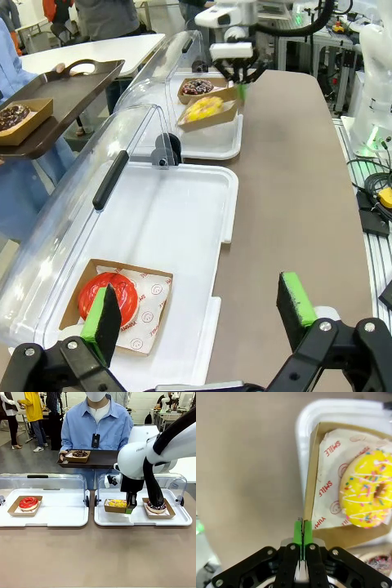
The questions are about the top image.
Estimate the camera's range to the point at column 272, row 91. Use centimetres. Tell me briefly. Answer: Estimated at 87.5 centimeters.
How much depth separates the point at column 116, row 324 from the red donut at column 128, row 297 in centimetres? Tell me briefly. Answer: About 27.3 centimeters.
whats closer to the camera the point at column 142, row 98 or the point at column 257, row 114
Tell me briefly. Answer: The point at column 142, row 98.
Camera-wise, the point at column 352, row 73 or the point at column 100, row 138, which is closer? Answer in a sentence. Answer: The closer one is the point at column 100, row 138.
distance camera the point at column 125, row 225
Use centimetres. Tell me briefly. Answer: Maybe 53.2 centimeters.
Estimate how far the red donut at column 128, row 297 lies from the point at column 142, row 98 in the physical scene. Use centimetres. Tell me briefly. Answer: 35.7 centimeters
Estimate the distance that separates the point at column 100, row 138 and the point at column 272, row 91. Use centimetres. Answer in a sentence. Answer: My estimate is 62.6 centimeters.
